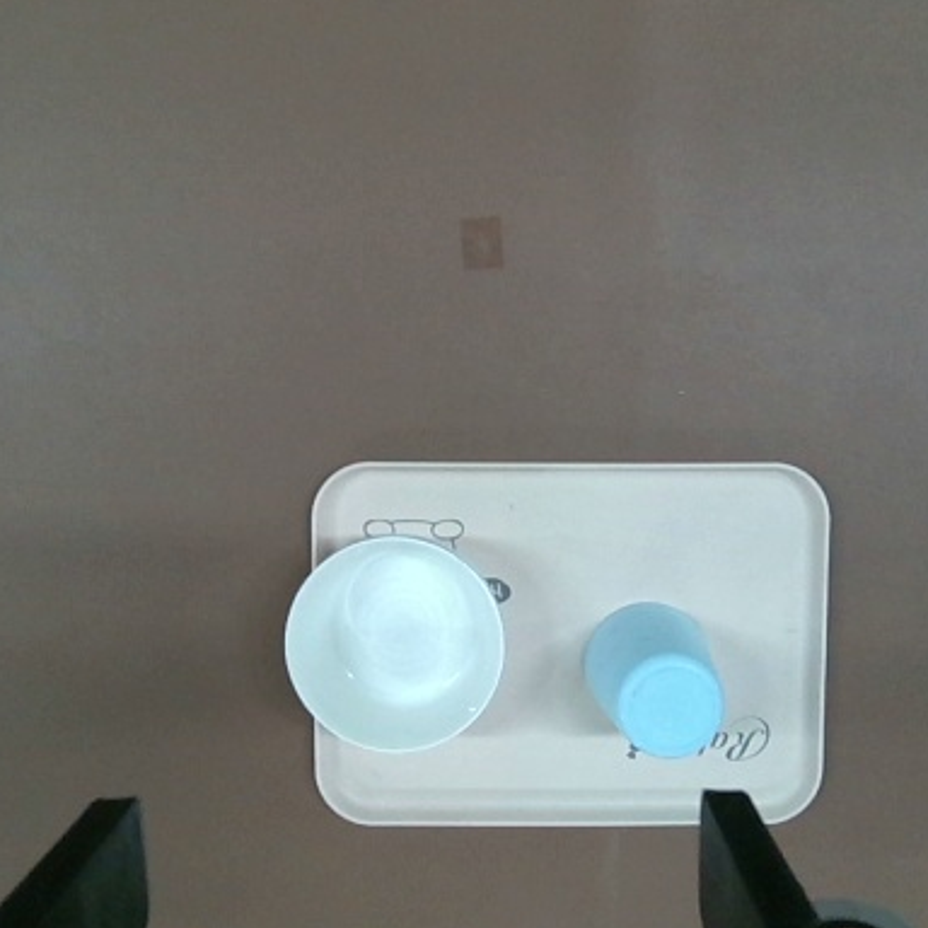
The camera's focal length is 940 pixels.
Prompt: In the robot's view, is the white bowl seen at column 395, row 634 wider than 5 centimeters?
A: Yes
B: No
Response: A

Prompt: Which horizontal direction in the frame leads the white bowl seen at column 395, row 634 to the tray seen at column 571, row 542?
A: right
B: left
Response: A

Prompt: Assess: is the light blue cup narrow enough for a finger spread of 20 centimeters?
A: Yes
B: No
Response: A

